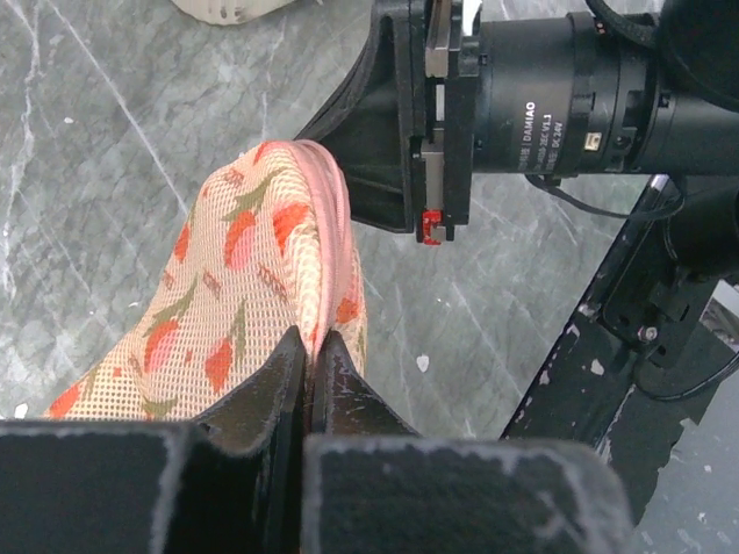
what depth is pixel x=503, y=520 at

3.2 cm

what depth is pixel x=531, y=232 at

36.7 cm

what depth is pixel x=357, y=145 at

21.4 cm

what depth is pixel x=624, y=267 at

37.3 cm

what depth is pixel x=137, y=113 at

31.2 cm

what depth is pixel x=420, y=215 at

21.0 cm

